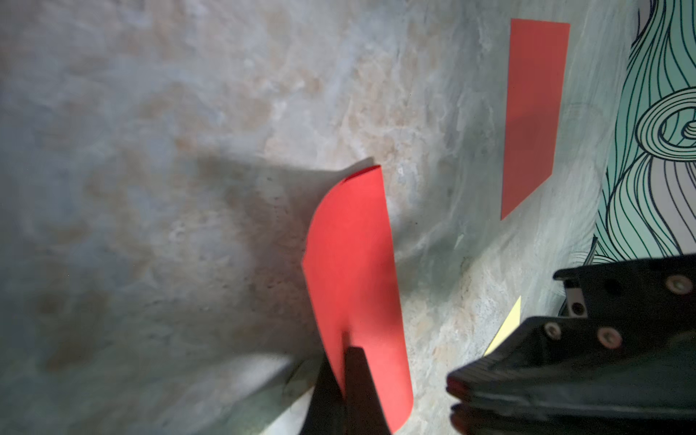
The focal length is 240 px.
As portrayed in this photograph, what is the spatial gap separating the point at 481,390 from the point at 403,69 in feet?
0.375

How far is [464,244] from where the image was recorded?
6.12 inches

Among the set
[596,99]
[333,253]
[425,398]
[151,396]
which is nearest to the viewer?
[151,396]

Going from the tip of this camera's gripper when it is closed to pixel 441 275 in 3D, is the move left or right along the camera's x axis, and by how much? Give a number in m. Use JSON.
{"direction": "right", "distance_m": 0.058}

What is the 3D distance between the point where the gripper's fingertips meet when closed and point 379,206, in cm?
5.9

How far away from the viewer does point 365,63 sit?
0.087 metres

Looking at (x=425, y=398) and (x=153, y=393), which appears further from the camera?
(x=425, y=398)

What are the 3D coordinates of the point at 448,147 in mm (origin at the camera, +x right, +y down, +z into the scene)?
(54, -36, 125)

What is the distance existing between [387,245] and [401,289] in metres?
0.027

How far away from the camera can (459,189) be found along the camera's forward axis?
0.139m

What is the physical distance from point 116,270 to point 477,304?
20.7cm

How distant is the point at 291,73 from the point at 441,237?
0.354ft

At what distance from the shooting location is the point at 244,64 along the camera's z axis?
63 mm

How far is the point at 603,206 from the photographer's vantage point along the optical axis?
0.542 m

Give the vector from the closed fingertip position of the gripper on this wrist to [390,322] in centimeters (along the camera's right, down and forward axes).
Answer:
(2.3, -0.5, 2.4)

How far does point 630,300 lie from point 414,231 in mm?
92

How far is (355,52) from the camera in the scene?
83 millimetres

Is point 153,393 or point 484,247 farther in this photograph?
point 484,247

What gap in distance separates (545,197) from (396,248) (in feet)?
0.753

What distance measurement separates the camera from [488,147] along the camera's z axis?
152mm

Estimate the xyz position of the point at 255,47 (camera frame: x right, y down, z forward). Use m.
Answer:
(-0.023, -0.043, 0.064)

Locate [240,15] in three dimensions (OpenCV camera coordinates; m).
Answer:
(-0.026, -0.049, 0.061)

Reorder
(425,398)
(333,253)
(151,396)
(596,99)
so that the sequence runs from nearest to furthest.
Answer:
1. (151,396)
2. (333,253)
3. (425,398)
4. (596,99)

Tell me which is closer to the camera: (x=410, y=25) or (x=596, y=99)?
(x=410, y=25)

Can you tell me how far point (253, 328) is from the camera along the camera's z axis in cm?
7.6

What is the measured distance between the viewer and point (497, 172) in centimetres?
16.7

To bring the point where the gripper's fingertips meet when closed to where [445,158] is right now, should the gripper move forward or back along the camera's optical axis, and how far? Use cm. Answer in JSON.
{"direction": "forward", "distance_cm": 3.0}
